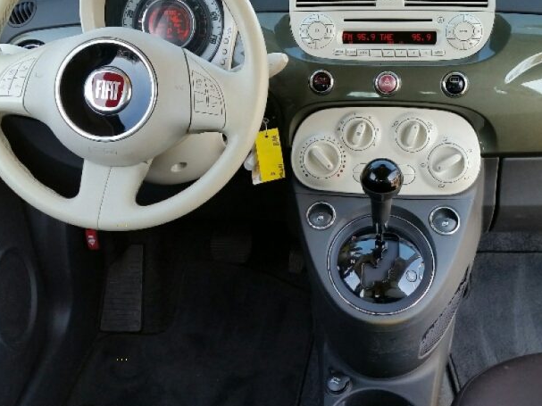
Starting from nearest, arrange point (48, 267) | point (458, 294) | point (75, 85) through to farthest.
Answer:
point (75, 85), point (458, 294), point (48, 267)

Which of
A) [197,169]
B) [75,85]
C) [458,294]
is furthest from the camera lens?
[458,294]

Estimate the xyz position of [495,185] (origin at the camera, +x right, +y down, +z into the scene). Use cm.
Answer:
(55, -4, 174)

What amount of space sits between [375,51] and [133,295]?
3.99 ft

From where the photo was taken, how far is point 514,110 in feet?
5.12

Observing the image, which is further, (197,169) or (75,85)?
(197,169)

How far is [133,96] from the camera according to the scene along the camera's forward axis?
1175 millimetres

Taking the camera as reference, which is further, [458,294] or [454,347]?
[454,347]

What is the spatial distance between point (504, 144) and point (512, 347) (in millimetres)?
828

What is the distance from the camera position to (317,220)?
1.66m

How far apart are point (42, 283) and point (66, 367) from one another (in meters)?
0.27

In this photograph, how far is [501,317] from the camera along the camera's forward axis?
225 centimetres

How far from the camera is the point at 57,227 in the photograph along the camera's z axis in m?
2.01

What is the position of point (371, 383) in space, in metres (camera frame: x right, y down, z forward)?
(0.24, 0.43, 1.72)

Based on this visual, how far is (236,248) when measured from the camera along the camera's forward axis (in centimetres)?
234

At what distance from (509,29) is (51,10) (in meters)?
1.06

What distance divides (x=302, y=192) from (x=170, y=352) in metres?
0.87

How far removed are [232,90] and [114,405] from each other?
129cm

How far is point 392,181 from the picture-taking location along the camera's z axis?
131cm

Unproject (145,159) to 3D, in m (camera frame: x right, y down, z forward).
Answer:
(-0.21, -0.07, 1.23)

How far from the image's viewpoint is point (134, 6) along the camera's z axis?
1513 mm

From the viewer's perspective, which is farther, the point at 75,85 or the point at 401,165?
the point at 401,165

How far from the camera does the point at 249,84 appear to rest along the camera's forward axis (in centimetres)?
123
